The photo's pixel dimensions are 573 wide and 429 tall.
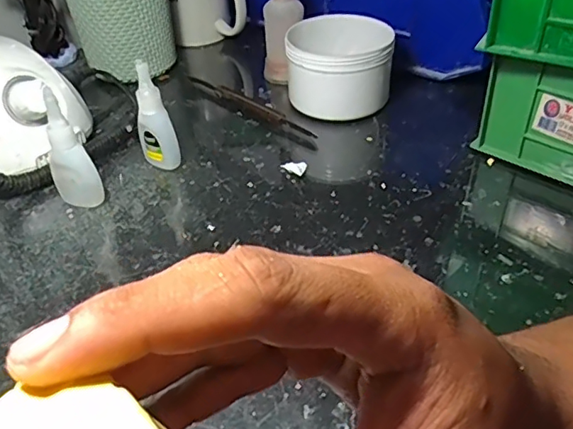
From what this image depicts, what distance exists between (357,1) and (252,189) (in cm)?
24.0

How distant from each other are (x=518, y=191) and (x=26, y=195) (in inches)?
14.64

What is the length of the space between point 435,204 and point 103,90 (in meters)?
0.348

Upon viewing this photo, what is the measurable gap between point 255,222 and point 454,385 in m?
0.248

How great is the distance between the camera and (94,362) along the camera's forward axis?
0.342 ft

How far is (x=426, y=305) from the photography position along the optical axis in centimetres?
13.4

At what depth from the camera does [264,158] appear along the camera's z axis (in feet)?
1.411

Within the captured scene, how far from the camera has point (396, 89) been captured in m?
0.497

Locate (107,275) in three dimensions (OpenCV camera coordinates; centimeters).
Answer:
(-11.2, 3.8, 34.0)

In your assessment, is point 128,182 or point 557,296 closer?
point 557,296

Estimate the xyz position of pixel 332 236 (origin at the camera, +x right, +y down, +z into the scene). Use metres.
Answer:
(0.030, 0.015, 0.360)

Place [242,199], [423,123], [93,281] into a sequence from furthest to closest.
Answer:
[423,123] → [242,199] → [93,281]

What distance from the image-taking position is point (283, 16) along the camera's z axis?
492 mm

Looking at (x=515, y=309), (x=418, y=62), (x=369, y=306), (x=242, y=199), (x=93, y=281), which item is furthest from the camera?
(x=418, y=62)

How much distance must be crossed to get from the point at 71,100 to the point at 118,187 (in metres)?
0.086

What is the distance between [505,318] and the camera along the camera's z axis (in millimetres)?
304

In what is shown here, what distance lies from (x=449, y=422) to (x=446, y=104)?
0.392 m

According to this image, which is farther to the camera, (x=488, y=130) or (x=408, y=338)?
(x=488, y=130)

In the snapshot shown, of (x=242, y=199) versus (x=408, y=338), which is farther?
(x=242, y=199)

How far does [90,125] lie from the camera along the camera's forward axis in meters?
0.448

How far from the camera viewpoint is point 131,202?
1.303 feet

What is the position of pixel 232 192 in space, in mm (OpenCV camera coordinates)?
(-39, -16, 400)

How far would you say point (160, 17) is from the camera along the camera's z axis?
1.701 feet
